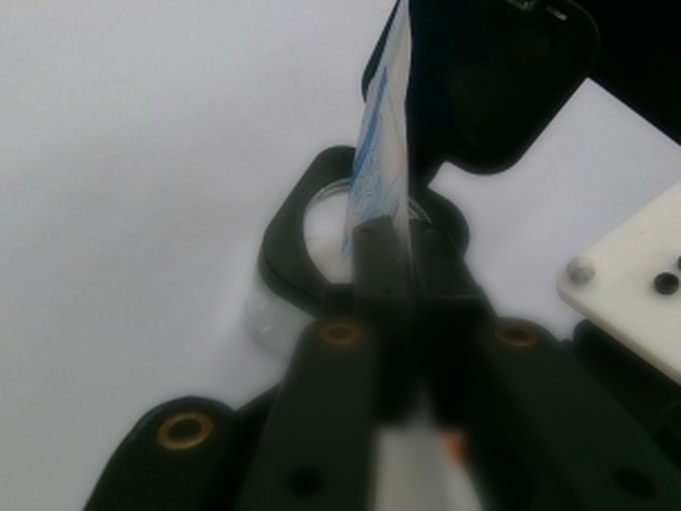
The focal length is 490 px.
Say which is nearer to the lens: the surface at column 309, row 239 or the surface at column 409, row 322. surface at column 409, row 322
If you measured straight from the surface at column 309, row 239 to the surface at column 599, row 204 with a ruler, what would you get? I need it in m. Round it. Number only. 0.27
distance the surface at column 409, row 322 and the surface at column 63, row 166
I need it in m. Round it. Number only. 0.24
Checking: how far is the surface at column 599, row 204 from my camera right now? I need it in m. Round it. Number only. 0.36
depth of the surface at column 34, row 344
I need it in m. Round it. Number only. 0.21
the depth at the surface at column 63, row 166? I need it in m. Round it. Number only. 0.26
